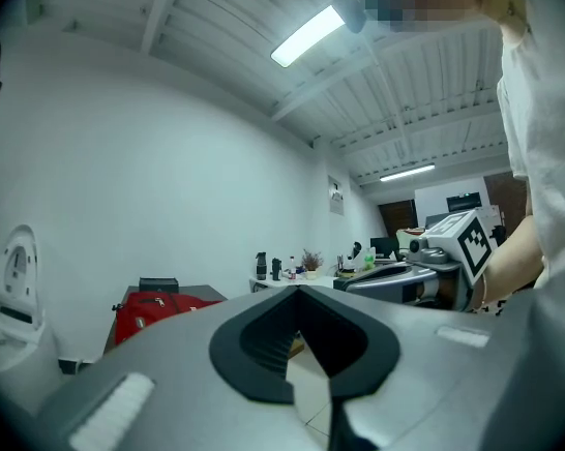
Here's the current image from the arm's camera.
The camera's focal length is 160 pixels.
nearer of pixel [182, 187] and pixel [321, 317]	pixel [321, 317]
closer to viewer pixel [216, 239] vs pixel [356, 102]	pixel [216, 239]
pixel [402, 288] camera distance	0.4 feet
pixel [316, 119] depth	6.7 feet
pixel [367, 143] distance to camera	7.7 feet
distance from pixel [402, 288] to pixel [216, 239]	4.4 feet
